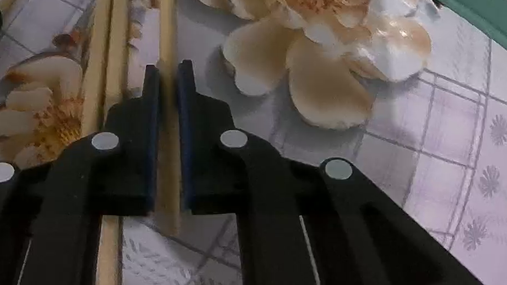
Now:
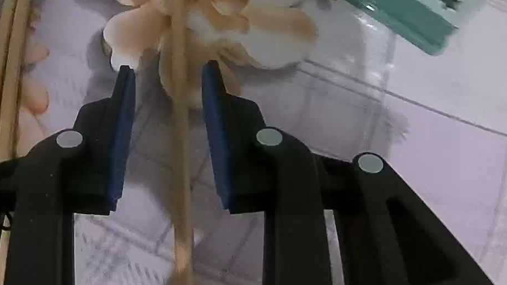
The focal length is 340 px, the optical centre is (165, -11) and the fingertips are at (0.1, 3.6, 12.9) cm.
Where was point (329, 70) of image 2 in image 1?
[445, 79]
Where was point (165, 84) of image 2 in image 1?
[298, 105]
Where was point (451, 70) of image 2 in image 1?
out of view
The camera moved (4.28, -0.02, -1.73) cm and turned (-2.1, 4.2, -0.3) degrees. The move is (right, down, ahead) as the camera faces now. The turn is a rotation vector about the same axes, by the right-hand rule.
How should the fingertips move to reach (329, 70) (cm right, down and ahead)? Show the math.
Same point in image 1: (445, 79)
Lens distortion: too large to triangulate
Depth ≈ 13.7 cm
Right of the camera ≈ 7.4 cm
Down from the camera ≈ 3.6 cm
Offset = (right, down, depth) − fingertips = (7.4, 3.6, 13.7) − (0.1, 3.6, 12.9) = (7.3, 0.0, 0.8) cm
Between the fingers? no
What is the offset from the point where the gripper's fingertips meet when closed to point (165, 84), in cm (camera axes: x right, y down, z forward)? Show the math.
Same point in image 1: (298, 105)
Lens distortion: too large to triangulate
Depth ≈ 14.2 cm
Right of the camera = (x − centre x) × depth / focal length = (165 − 165) × 14.2 / 340 = 0.0 cm
Down from the camera = (y − centre y) × depth / focal length = (84 − (-11)) × 14.2 / 340 = 4.0 cm
Offset = (right, down, depth) − fingertips = (0.0, 4.0, 14.2) − (0.1, 3.6, 12.9) = (-0.1, 0.4, 1.3) cm
Between the fingers? maybe
